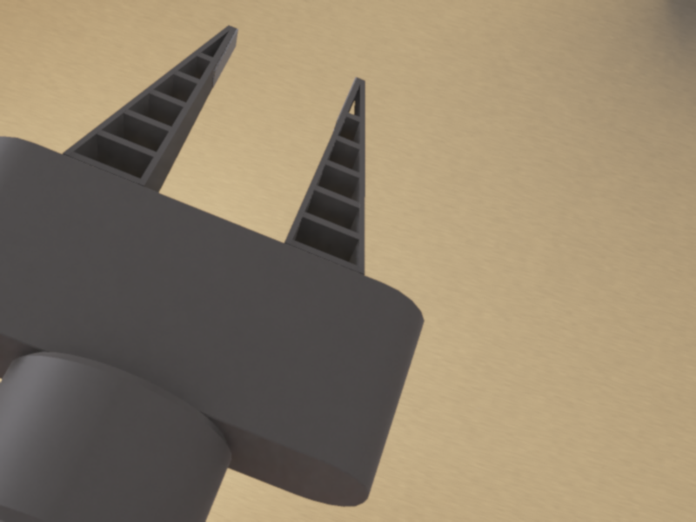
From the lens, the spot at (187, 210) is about 0.28 m away.
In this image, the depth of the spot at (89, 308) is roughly 0.26 m.
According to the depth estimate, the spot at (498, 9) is 1.66 m from the camera.
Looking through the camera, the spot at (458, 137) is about 1.56 m away.
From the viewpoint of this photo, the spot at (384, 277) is 1.46 m away.
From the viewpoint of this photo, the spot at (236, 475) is 1.34 m away.
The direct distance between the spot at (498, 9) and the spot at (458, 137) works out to 0.29 m.
